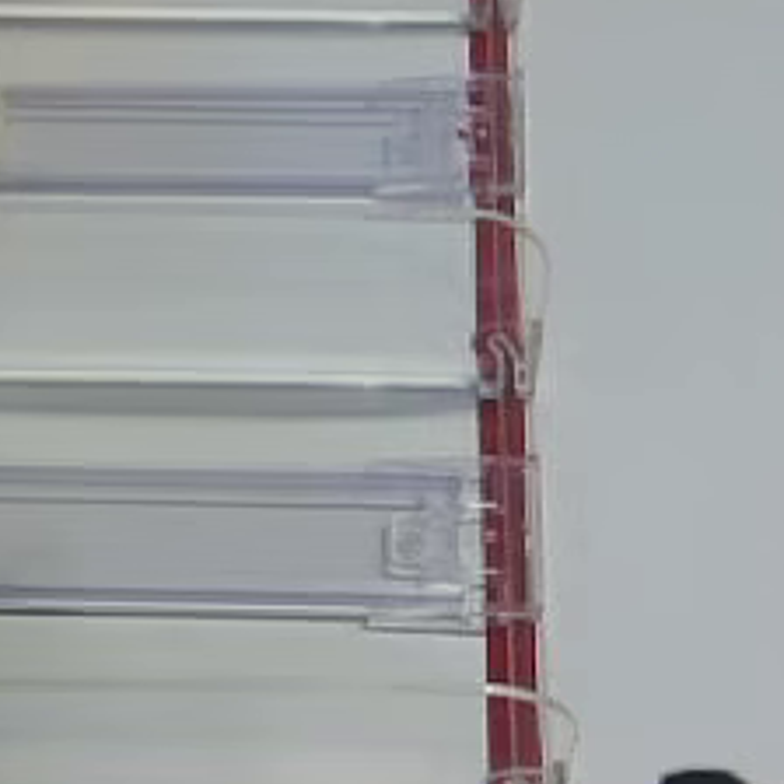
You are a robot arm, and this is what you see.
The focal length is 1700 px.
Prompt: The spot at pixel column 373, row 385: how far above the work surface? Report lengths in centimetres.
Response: 0.0 cm.

